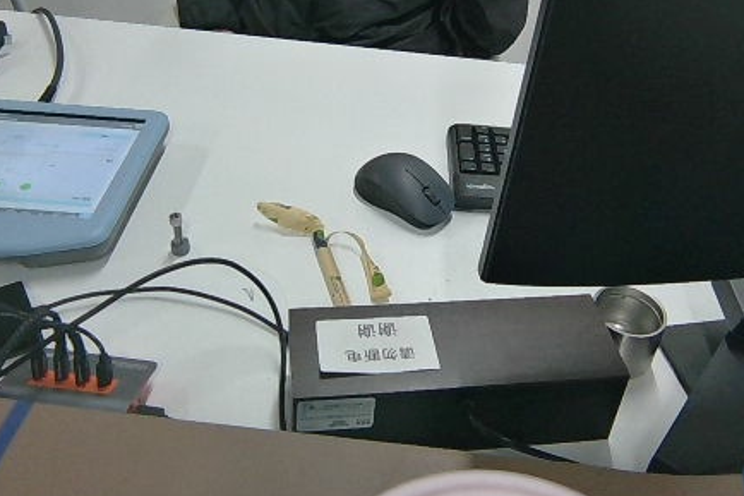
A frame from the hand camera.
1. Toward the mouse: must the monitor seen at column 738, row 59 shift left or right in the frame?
left
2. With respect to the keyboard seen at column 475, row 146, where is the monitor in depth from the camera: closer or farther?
closer
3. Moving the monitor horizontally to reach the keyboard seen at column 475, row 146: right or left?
left
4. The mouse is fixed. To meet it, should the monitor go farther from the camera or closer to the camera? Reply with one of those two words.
farther
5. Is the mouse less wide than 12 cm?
Yes
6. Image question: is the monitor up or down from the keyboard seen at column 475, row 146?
up
